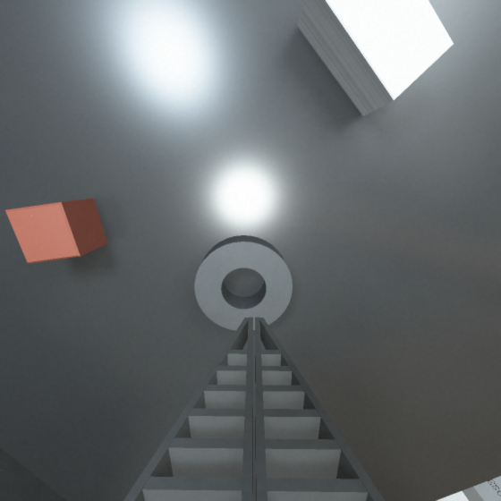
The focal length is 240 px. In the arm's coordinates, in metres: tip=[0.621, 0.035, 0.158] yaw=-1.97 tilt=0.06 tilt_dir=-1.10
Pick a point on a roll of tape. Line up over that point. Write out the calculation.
Roll of tape: at (238, 306)
Going straight down, the gripper lands at: (250, 266)
Offset right in the picture ≈ -0.010 m
Offset up in the picture ≈ -0.025 m
Picture right, in the arm's axes = (cos(yaw), sin(yaw)) = (cos(-1.97), sin(-1.97)) = (-0.389, -0.921)
Picture up, in the arm's axes = (-sin(yaw), cos(yaw)) = (0.921, -0.389)
Move = offset right × picture right + offset up × picture up = -0.010 × (-0.389, -0.921) + (-0.025) × (0.921, -0.389) = (-0.019, 0.019) m
Goal = tip + move = (0.621, 0.035) + (-0.019, 0.019) = (0.602, 0.054) m
Length of the move = √((-0.019)² + 0.019²) = 0.027 m
Already lined up (within 0.02 m)? 0.027 ≥ 0.02, so no
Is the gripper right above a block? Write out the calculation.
Block: at (57, 230)
Going straight down, the gripper lands at: (250, 266)
Offset right in the picture ≈ -0.114 m
Offset up in the picture ≈ 0.036 m
Picture right, in the arm's axes = (cos(yaw), sin(yaw)) = (cos(-1.97), sin(-1.97)) = (-0.389, -0.921)
Picture up, in the arm's axes = (-sin(yaw), cos(yaw)) = (0.921, -0.389)
Move = offset right × picture right + offset up × picture up = -0.114 × (-0.389, -0.921) + 0.036 × (0.921, -0.389) = (0.078, 0.091) m
Goal = tip + move = (0.621, 0.035) + (0.078, 0.091) = (0.699, 0.126) m
Length of the move = √(0.078² + 0.091²) = 0.120 m
Lined up (within 0.02 m)? 0.120 ≥ 0.02, so no
